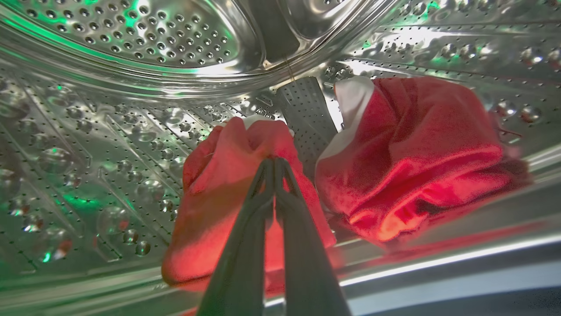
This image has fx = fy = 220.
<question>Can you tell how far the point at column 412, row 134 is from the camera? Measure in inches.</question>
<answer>6.5</answer>
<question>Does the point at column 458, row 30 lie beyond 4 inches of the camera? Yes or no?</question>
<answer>Yes.</answer>
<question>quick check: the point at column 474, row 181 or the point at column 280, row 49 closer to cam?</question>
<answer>point at column 474, row 181</answer>
